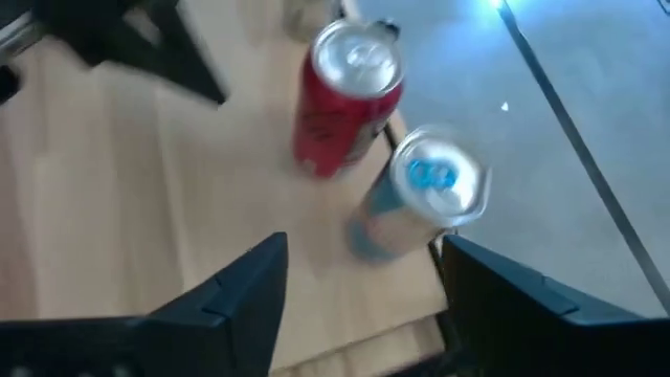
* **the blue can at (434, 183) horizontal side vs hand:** Right.
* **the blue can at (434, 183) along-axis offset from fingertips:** 58 mm.
